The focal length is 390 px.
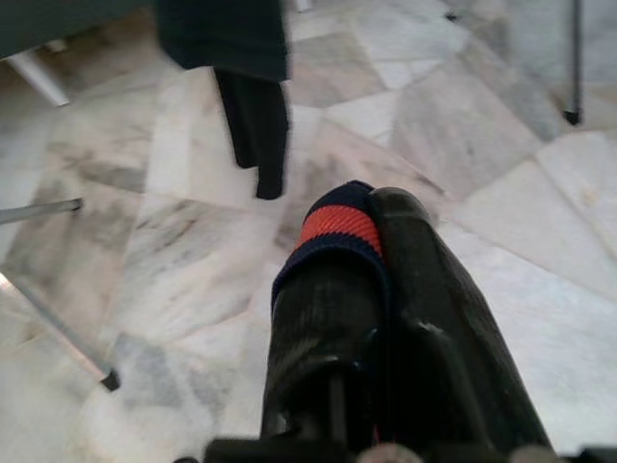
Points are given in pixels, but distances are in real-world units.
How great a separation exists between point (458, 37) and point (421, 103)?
23.1 centimetres

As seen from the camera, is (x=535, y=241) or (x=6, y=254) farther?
(x=6, y=254)

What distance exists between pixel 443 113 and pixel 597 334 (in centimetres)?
52.7

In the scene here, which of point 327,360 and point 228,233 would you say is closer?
point 327,360

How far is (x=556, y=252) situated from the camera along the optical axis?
0.72 metres

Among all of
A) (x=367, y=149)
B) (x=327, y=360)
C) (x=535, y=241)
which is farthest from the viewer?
(x=367, y=149)

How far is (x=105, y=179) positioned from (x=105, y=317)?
1.136 feet

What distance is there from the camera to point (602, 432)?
1.980 feet

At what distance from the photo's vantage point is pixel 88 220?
2.974 ft

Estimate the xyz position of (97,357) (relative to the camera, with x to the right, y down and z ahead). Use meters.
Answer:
(-0.421, 0.259, 0.769)

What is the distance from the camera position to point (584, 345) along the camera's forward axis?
65.1 centimetres

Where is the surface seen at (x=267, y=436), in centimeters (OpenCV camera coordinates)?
(-0.9, 4.3, 8.0)

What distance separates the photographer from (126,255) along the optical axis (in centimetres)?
85.4

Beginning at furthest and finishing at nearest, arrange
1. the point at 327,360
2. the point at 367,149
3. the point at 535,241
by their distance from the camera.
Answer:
the point at 367,149
the point at 535,241
the point at 327,360

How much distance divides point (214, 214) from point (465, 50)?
2.370 ft

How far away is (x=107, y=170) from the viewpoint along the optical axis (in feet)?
3.15

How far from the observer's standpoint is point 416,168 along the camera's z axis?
2.735 ft

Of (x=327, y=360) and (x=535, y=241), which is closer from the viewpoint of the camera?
(x=327, y=360)

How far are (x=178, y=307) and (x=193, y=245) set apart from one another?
5.30 inches

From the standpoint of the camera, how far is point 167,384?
72.5cm

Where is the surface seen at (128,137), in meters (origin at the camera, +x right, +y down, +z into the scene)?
(-0.466, -0.232, 0.996)

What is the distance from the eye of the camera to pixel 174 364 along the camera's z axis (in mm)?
738

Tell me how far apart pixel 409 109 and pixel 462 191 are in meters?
0.24
